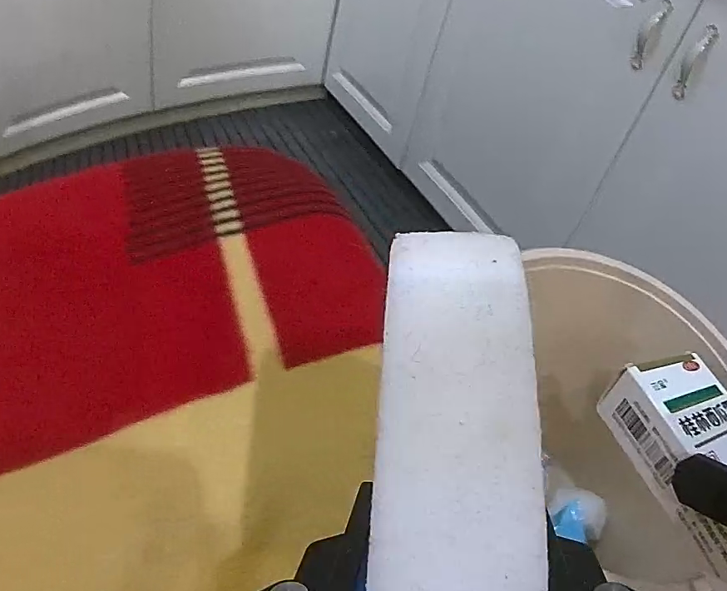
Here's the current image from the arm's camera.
How far is the long white foam block at <459, 450> from me, looking through this camera?

0.080 m

Which is closest to the camera between the spot at <533, 227> and the red-and-yellow patterned cloth at <121, 434>?

the red-and-yellow patterned cloth at <121, 434>

Let me check the distance from the red-and-yellow patterned cloth at <121, 434> to the long white foam block at <459, 450>.

0.126 m

How far is the spot at <166, 145> from where the picture was taken?

1.173 m

With the spot at <551, 403> as zero, what's the depth of the spot at <512, 167>?

0.327 m

